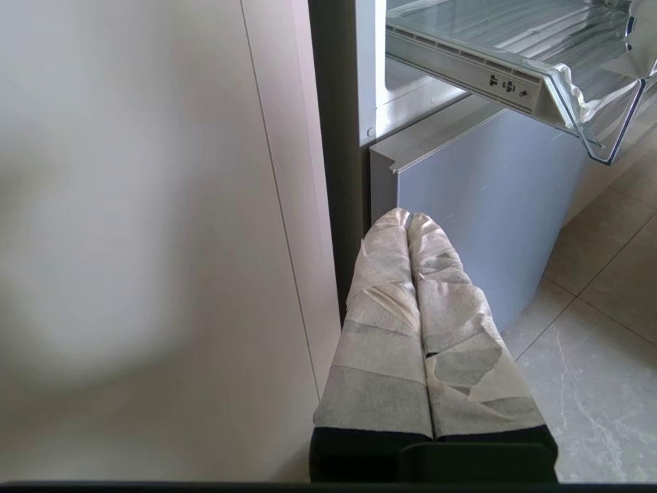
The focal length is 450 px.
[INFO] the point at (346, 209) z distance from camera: 60.4 cm
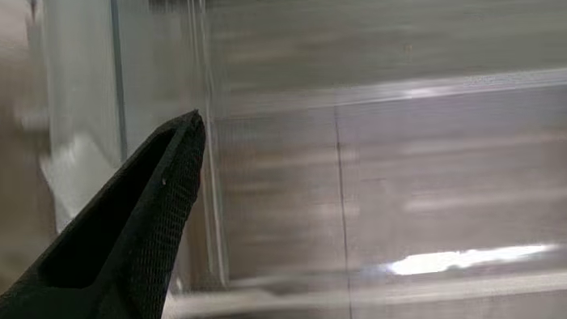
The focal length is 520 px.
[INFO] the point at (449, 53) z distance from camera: 29.3 cm
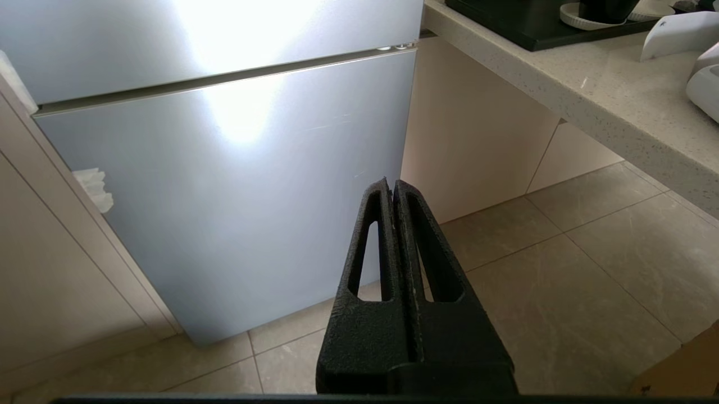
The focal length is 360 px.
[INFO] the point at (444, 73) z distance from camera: 83.0 cm
